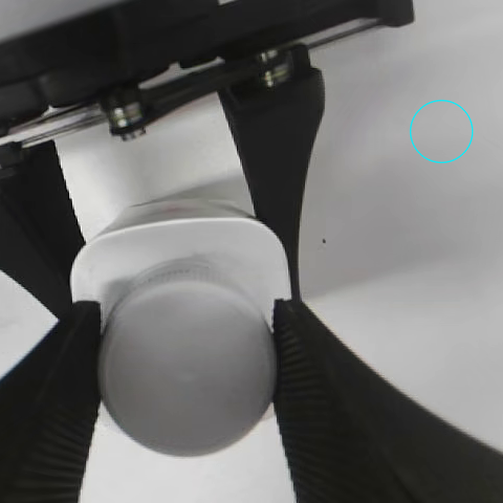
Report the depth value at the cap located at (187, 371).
0.098 meters
